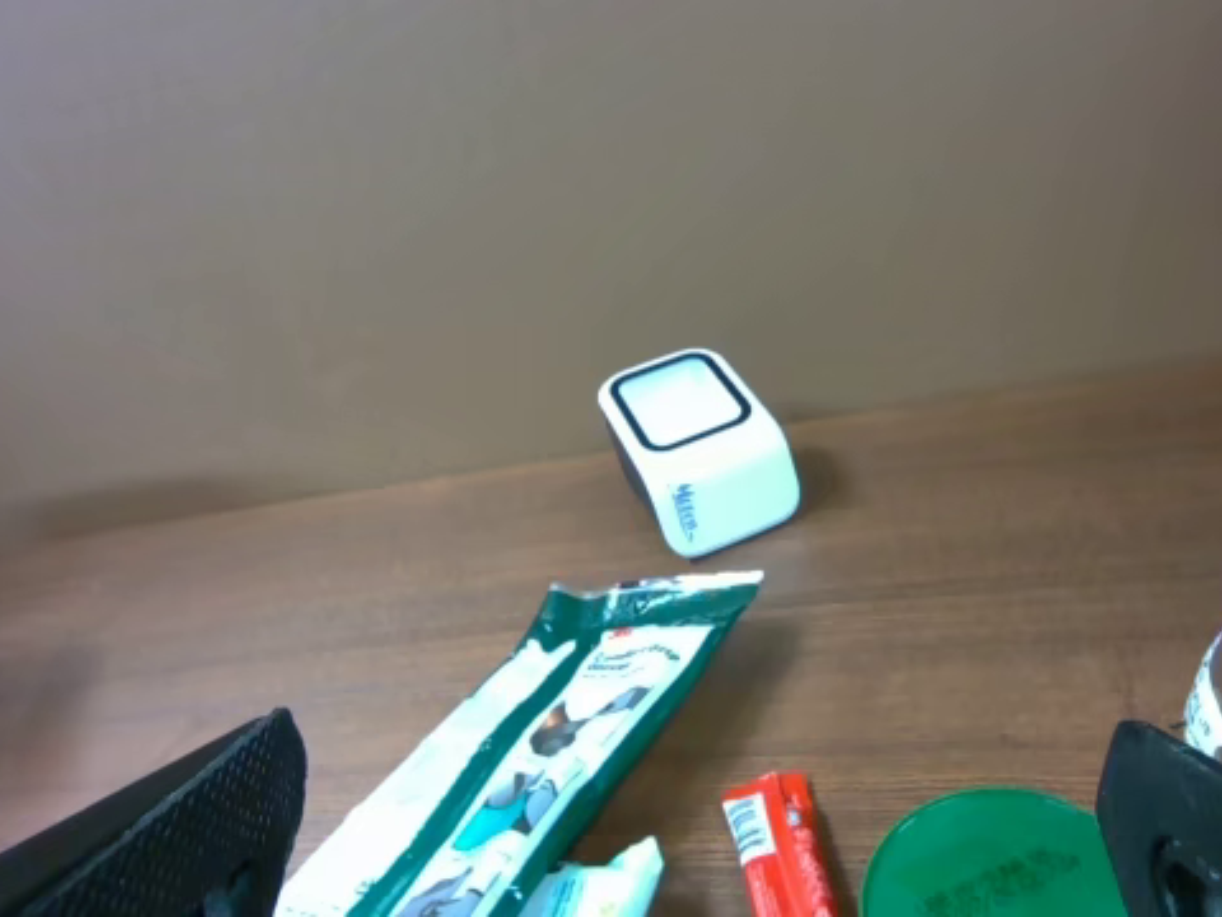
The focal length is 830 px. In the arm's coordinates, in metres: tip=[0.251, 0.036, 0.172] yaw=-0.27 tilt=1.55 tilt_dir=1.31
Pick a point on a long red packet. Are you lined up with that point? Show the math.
Long red packet: pixel (770, 811)
Where the gripper would land if lowered vertically: below the image
Gap right in the image: about -0.016 m
Gap up in the image: about 0.145 m
Image right, in the arm's axes = (cos(yaw), sin(yaw)) = (cos(-0.27), sin(-0.27)) = (0.964, -0.267)
Image up, in the arm's axes = (-sin(yaw), cos(yaw)) = (0.267, 0.964)
Move = gap right * image right + gap up * image up = -0.016 * (0.964, -0.267) + 0.145 * (0.267, 0.964) = (0.023, 0.144) m
Goal = tip + move = (0.251, 0.036) + (0.023, 0.144) = (0.274, 0.180) m
Length of the move = sqrt(0.023^2 + 0.144^2) = 0.146 m
Lined up (within 0.02 m)? 0.146 >= 0.02, so no
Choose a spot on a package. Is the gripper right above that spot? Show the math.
Package: pixel (446, 844)
Where the gripper would land if lowered vertically: below the image
Gap right in the image: about -0.134 m
Gap up in the image: about 0.139 m
Image right, in the arm's axes = (cos(yaw), sin(yaw)) = (cos(-0.27), sin(-0.27)) = (0.964, -0.267)
Image up, in the arm's axes = (-sin(yaw), cos(yaw)) = (0.267, 0.964)
Move = gap right * image right + gap up * image up = -0.134 * (0.964, -0.267) + 0.139 * (0.267, 0.964) = (-0.092, 0.170) m
Goal = tip + move = (0.251, 0.036) + (-0.092, 0.170) = (0.159, 0.206) m
Length of the move = sqrt((-0.092)^2 + 0.170^2) = 0.193 m
Lined up (within 0.02 m)? 0.193 >= 0.02, so no
